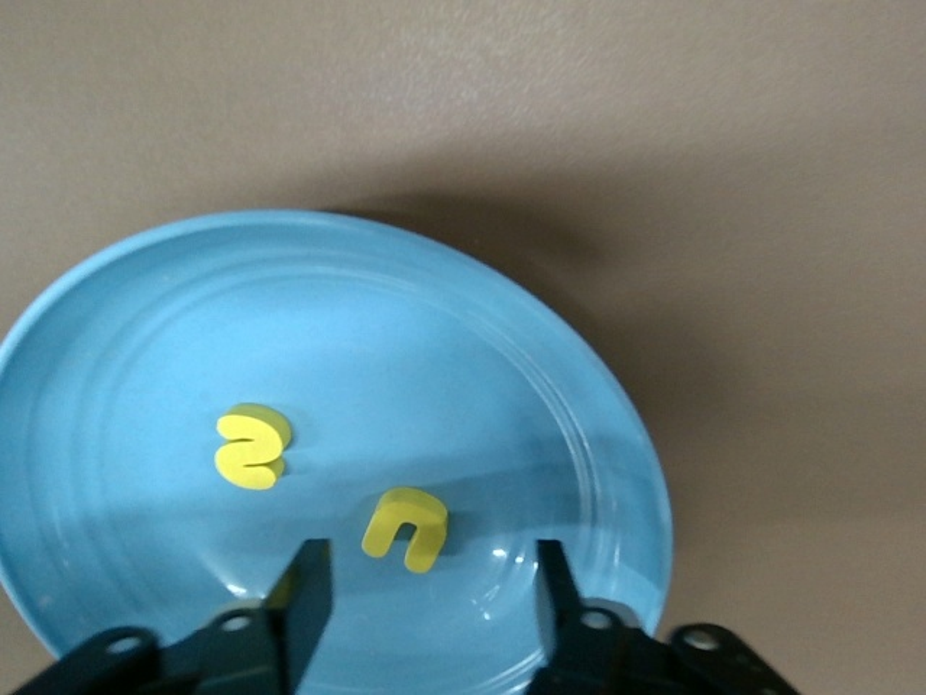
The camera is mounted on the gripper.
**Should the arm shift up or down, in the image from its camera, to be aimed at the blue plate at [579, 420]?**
up

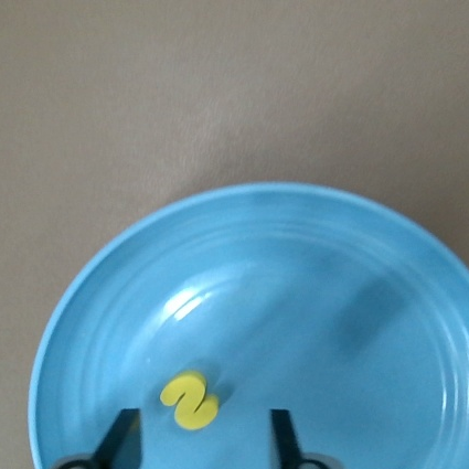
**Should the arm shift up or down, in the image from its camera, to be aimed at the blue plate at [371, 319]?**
up

